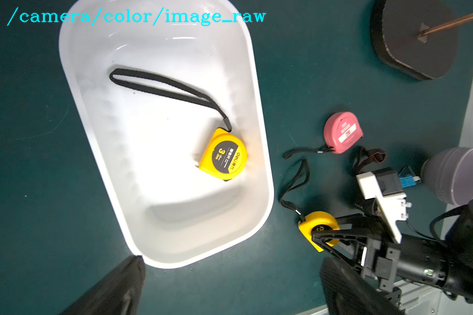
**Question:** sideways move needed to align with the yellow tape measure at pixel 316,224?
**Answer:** Right 13.5 cm

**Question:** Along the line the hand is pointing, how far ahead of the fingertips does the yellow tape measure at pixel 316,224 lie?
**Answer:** Roughly 16.6 cm

